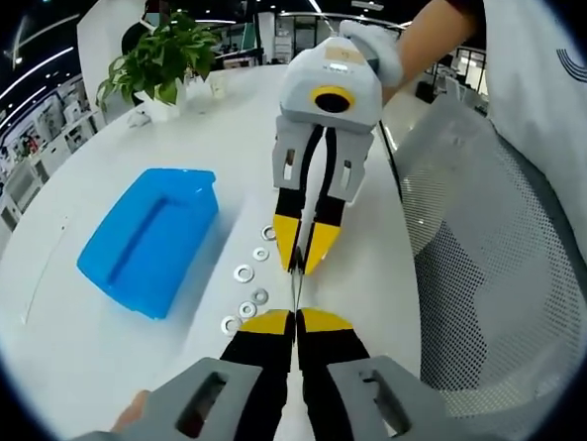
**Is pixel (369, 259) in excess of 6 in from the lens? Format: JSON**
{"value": true}

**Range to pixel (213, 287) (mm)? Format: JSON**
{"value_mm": 186}

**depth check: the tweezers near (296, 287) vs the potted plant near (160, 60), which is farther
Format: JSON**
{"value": "potted plant"}

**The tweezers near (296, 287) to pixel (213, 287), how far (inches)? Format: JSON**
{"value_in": 3.2}

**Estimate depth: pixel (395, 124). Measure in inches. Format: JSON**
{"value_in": 95.0}

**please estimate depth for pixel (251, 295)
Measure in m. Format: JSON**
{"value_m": 0.182}

